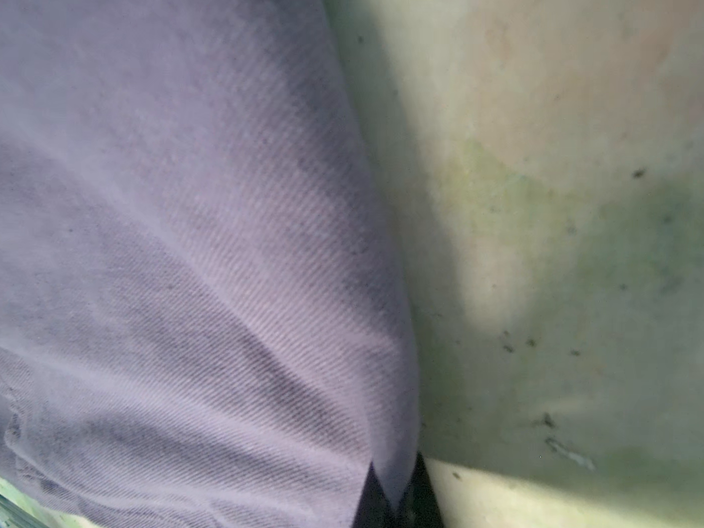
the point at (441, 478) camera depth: 9.8 centimetres
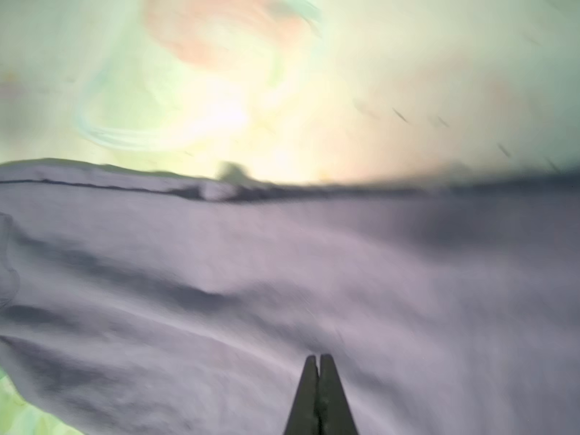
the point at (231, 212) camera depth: 21.7 centimetres
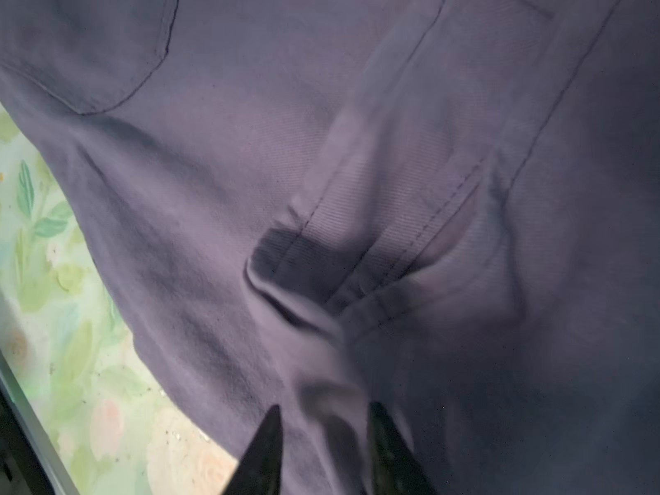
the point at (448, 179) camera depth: 11.7 centimetres
